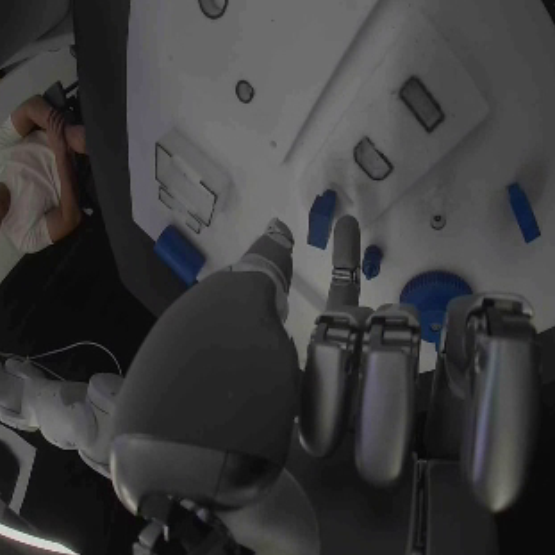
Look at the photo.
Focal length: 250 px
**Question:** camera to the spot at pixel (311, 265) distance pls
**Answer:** 208 mm.

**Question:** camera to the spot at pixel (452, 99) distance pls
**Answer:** 84 mm.

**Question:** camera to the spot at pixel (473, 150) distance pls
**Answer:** 96 mm.

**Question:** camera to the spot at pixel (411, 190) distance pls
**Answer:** 128 mm.

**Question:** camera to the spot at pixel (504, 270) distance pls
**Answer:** 119 mm.

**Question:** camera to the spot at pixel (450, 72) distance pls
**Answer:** 78 mm.

